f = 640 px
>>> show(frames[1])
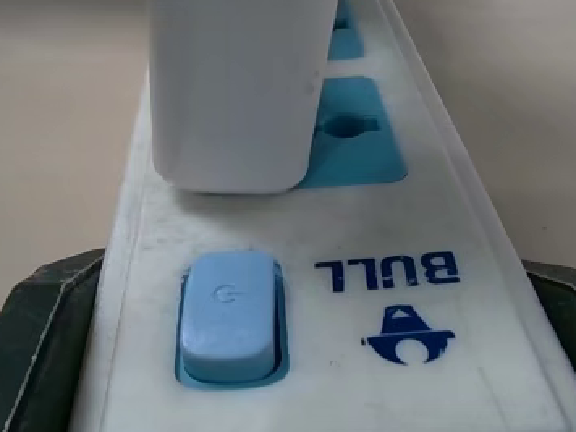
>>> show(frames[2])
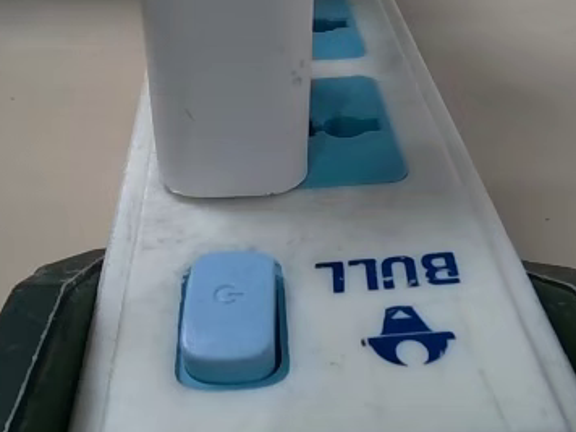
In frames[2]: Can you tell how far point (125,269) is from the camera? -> About 81 millimetres.
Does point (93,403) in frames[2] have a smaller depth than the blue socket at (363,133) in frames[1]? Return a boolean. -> True
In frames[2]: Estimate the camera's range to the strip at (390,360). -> About 70 millimetres.
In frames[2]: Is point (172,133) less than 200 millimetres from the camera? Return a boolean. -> True
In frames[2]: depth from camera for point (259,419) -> About 65 millimetres.
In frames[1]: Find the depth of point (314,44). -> About 75 millimetres.
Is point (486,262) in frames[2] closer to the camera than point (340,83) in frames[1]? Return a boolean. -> True
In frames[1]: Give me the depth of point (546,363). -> About 69 millimetres.
